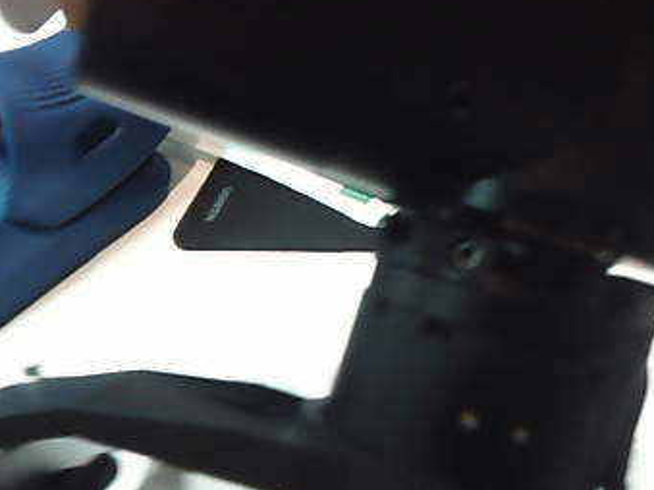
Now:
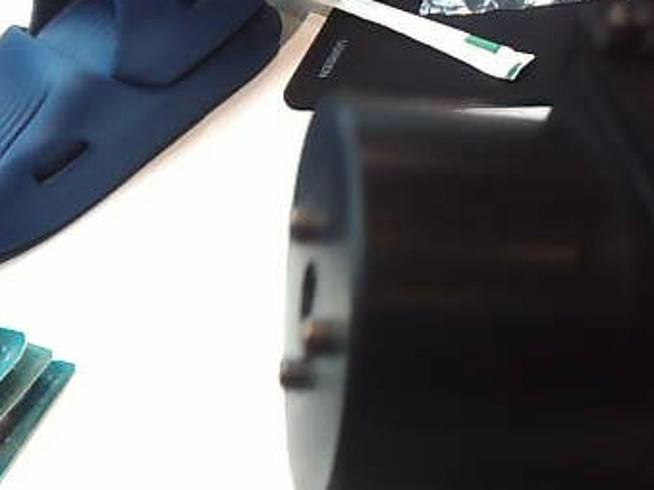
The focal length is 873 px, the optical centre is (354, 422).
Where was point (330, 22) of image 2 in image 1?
[217, 170]
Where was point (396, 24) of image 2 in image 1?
[277, 173]
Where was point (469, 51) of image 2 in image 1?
[344, 201]
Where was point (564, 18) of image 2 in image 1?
hidden
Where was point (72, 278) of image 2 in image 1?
out of view
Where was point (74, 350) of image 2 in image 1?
out of view
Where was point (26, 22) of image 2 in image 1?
out of view
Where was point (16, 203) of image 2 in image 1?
out of view
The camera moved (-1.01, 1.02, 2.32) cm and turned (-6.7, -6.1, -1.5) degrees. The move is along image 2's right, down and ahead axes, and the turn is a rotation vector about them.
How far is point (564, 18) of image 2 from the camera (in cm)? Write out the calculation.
Same point in image 1: hidden, so can't triangulate
Depth ≈ 49.1 cm
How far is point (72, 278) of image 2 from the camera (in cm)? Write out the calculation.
Same point in image 1: out of view, so can't triangulate
Depth ≈ 49.2 cm
